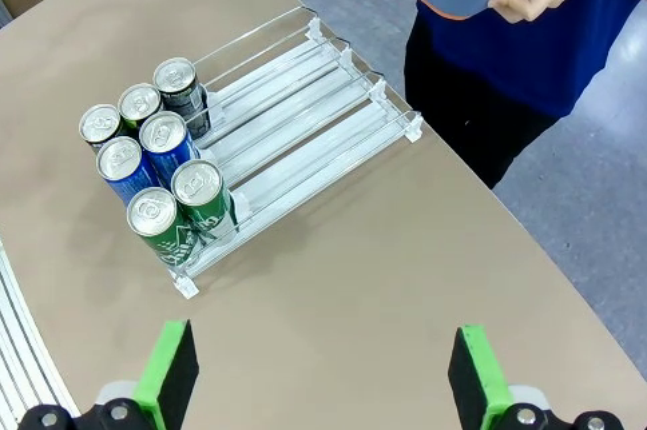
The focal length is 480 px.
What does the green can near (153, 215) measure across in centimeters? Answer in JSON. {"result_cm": 4.5}
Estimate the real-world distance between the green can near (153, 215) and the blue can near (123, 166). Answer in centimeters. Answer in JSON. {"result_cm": 6.9}
